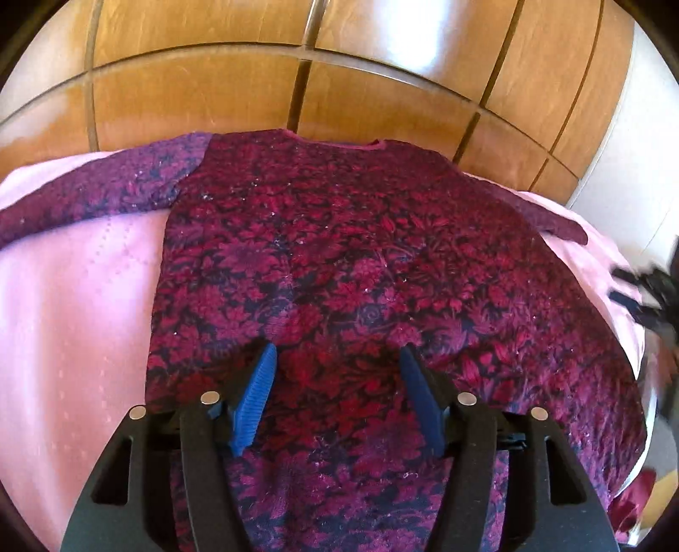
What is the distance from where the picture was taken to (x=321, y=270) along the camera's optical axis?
0.457 feet

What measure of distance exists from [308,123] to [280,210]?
1.108 feet

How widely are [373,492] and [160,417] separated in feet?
0.272

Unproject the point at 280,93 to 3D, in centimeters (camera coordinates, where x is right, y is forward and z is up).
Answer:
(-9.8, 35.3, 32.2)

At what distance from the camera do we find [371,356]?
0.113 meters

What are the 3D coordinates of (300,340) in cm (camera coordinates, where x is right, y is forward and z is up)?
(-1.7, 11.5, -2.7)

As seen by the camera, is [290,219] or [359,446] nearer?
[359,446]

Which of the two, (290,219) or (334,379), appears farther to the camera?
(290,219)

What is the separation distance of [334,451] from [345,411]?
0.018 metres

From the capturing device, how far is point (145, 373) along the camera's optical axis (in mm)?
90

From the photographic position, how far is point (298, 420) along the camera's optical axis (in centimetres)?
9.4

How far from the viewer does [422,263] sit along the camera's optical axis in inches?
6.21

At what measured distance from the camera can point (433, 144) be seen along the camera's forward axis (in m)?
0.502

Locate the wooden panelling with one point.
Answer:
(381, 55)

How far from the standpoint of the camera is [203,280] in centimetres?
12.2

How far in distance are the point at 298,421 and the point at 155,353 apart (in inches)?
2.78

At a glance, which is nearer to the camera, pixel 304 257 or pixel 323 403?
pixel 323 403

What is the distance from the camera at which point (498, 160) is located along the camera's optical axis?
0.566 meters

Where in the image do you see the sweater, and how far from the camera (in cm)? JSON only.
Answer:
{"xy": [339, 255], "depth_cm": 14.8}
